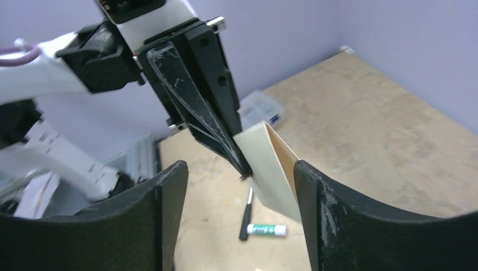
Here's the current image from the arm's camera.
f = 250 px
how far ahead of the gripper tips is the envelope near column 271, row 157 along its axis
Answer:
31 mm.
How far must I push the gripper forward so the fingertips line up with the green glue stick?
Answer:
133 mm.
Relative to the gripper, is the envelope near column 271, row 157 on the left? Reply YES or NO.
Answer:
NO.
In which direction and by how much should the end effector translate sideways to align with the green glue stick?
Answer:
Right 29 mm.
